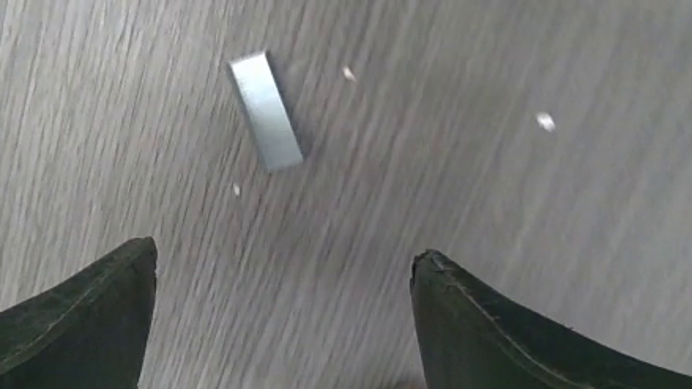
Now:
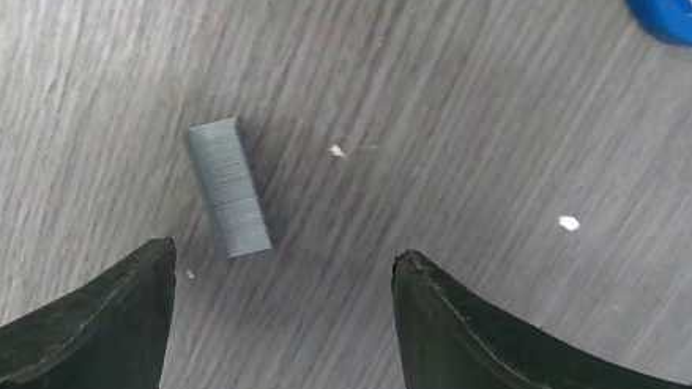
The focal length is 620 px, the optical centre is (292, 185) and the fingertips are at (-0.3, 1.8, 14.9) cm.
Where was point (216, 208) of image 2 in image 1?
[255, 128]
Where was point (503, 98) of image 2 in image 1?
[478, 19]
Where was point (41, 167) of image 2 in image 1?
[114, 106]
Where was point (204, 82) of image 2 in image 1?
[239, 24]
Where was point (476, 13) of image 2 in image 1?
out of view
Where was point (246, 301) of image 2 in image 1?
[284, 209]
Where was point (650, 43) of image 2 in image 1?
out of view
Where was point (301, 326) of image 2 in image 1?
[331, 229]
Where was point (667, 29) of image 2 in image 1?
out of view
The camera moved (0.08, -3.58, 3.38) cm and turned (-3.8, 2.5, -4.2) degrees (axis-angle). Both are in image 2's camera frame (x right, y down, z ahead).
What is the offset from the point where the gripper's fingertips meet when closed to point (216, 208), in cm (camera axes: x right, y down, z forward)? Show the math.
In image 1: (255, 128)
Lens distortion: small
With the camera's turn undone = (255, 128) rotated by (3.8, -2.5, 4.2) degrees = (233, 82)
Shift in y = 82 - 208 = -126 px
Pixels from centre = 82 - 185 = -103 px
Depth = (focal length * move down - pixels from centre * move ahead) / shift = (620 * (-3.58) - (-103) * 3.38) / (-126) = (-2219.6 - (-348.14)) / (-126) = -1871.46 / (-126) = 14.9 cm
Right of the camera = (x - centre x) * depth / focal length = (216 - 292) * 14.9 / 620 = -1.8 cm
Down from the camera = (y - centre y) * depth / focal length = (208 - 185) * 14.9 / 620 = 0.6 cm
From the fingertips = (right, down, depth) - fingertips = (-1.8, 0.6, 14.9) - (-0.3, 1.8, 14.9) = (-1.5, -1.2, 0.0) cm
If I closed now, would that point be between the fingertips? maybe
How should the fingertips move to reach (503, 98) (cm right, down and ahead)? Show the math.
In image 1: (478, 19)
Lens distortion: small
With the camera's turn undone = (478, 19) rotated by (3.8, -2.5, 4.2) degrees = (465, -10)
Shift in y = -10 - 98 = -108 px
Pixels from centre = -10 - 185 = -195 px
Depth = (focal length * move down - pixels from centre * move ahead) / shift = (620 * (-3.58) - (-195) * 3.38) / (-108) = (-2219.6 - (-659.1)) / (-108) = -1560.5 / (-108) = 14.4 cm
Right of the camera = (x - centre x) * depth / focal length = (503 - 292) * 14.4 / 620 = 4.9 cm
Down from the camera = (y - centre y) * depth / focal length = (98 - 185) * 14.4 / 620 = -2.0 cm
From the fingertips = (right, down, depth) - fingertips = (4.9, -2.0, 14.4) - (-0.3, 1.8, 14.9) = (5.2, -3.8, -0.5) cm
If I closed now, would that point be between the fingertips? no
